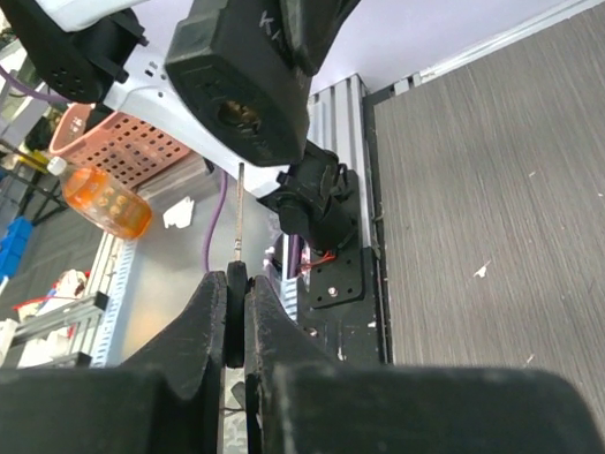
How far is point (x=429, y=2) from me, looking through this camera? 72.7 cm
Along the viewing direction, how far away is point (x=239, y=311)? 11.3 cm
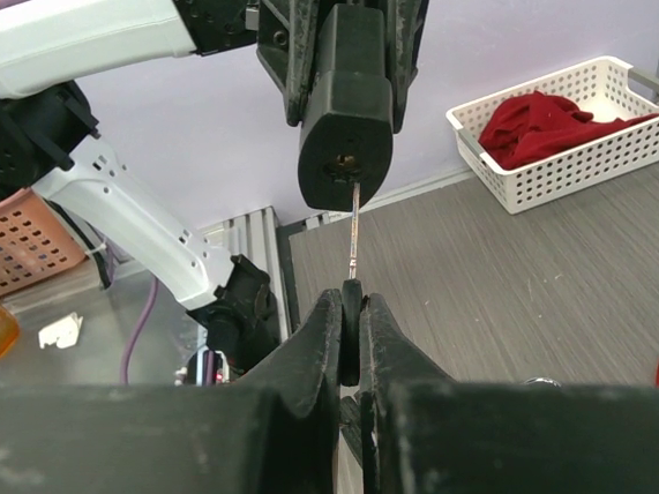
How far is point (x=125, y=324) from me, looking through this camera? 77.4 cm
Along the viewing direction, how far away is point (x=443, y=410)? 3.3 cm
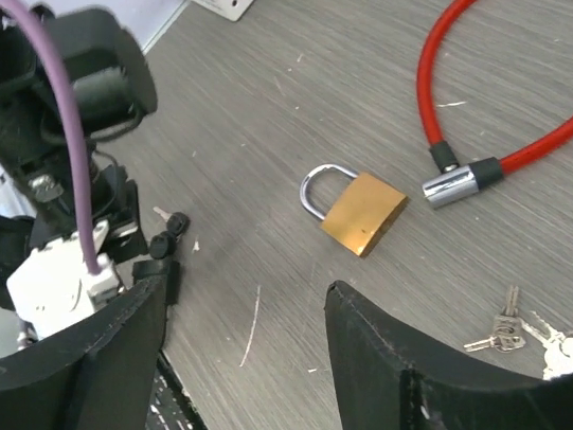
How far is point (x=148, y=38) from me, looking through this camera? 69.4 cm
Along the viewing direction, how far away is point (x=209, y=226)? 50.7 cm
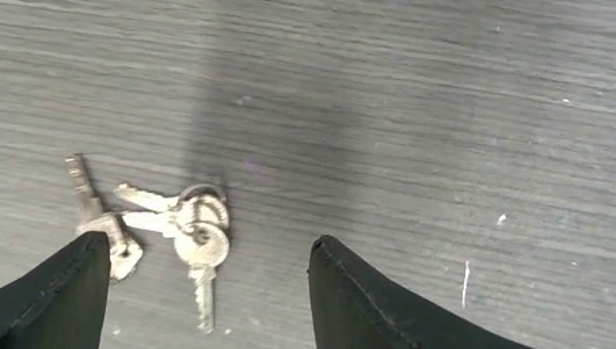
How far is point (x=326, y=231) from me, looking through this camera? 20.8 cm
Along the viewing direction, how far away is point (x=337, y=19)? 19.6 cm
